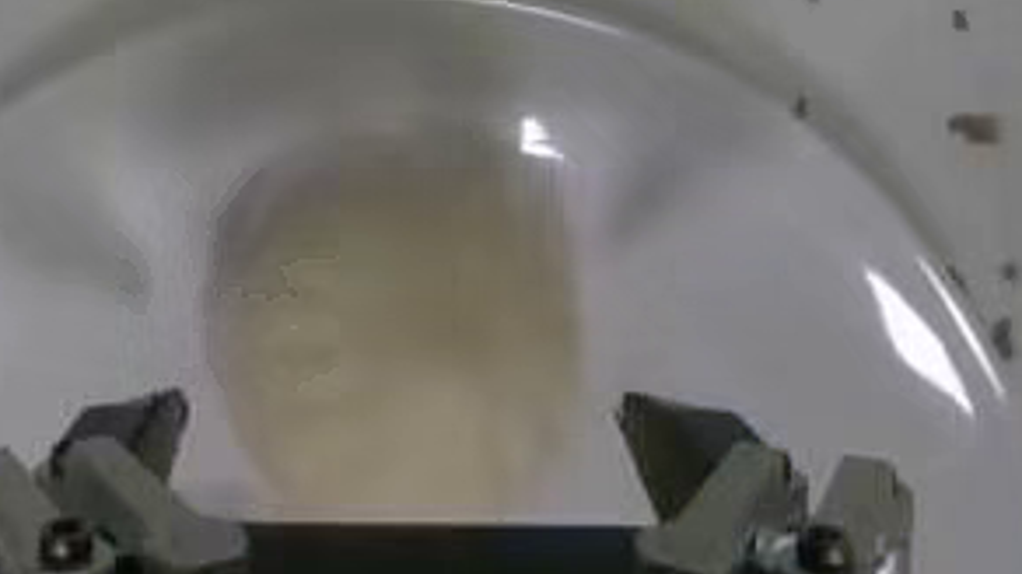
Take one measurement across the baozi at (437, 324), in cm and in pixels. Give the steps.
True size ≈ 8.7 cm
Edges: (212, 349), (574, 309)
Apparent size = √((574 - 212)² + (349 - 309)²) = 364 px
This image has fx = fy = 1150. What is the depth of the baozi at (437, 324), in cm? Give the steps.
Distance from the camera = focal length × true size / apparent size = 1150 × 8.7 / 364 = 27.5 cm
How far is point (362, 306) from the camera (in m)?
0.27
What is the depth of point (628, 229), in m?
0.28
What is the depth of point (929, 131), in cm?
29.6
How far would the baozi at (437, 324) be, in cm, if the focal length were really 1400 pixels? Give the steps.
Distance from the camera = focal length × true size / apparent size = 1400 × 8.7 / 364 = 33.5 cm
